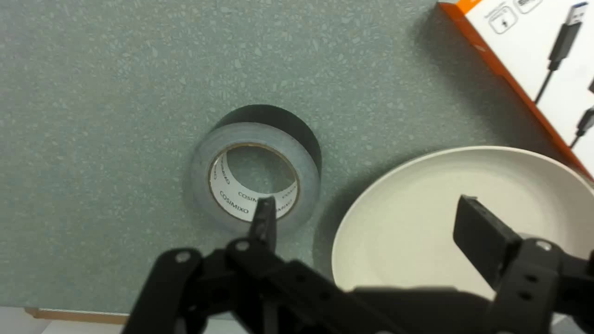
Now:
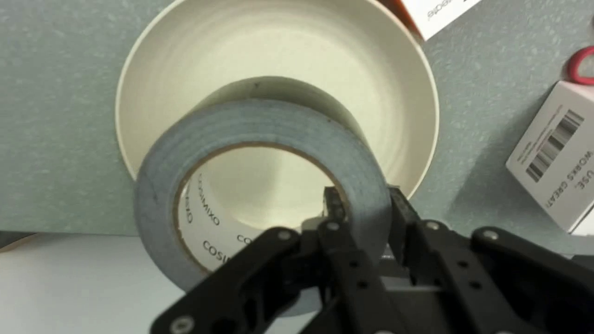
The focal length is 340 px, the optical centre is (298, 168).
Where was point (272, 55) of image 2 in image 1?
[451, 190]
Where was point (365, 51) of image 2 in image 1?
[532, 185]
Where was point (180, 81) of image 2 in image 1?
[376, 211]
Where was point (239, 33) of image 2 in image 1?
[427, 176]
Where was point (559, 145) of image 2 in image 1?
out of view
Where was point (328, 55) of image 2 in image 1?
[499, 188]
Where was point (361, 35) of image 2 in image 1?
[531, 175]
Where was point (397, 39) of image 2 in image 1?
[569, 181]
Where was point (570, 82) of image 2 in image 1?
out of view
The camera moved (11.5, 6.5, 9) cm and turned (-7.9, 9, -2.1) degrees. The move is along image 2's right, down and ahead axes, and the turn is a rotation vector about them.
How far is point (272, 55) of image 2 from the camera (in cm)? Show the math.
In image 1: (451, 190)
Lens distortion: small
Corrected for the turn = (451, 190) rotated by (7.9, -9, 2.1) degrees = (390, 147)
Disparity in x = 390 - 272 = 118 px
Pixels from centre = 390 - 298 = 92 px
Depth = (focal length · move right - pixels from centre · move ahead) / disparity = (340 · 11.5 - 92 · 9) / 118 = (3910 - 828) / 118 = 3082 / 118 = 26.1 cm
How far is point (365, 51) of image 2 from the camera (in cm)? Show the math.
In image 1: (532, 185)
Lens distortion: small
Corrected for the turn = (532, 185) rotated by (7.9, -9, 2.1) degrees = (461, 145)
Disparity in x = 461 - 365 = 96 px
Pixels from centre = 461 - 298 = 163 px
Depth = (focal length · move right - pixels from centre · move ahead) / disparity = (340 · 11.5 - 163 · 9) / 96 = (3910 - 1467) / 96 = 2443 / 96 = 25.4 cm
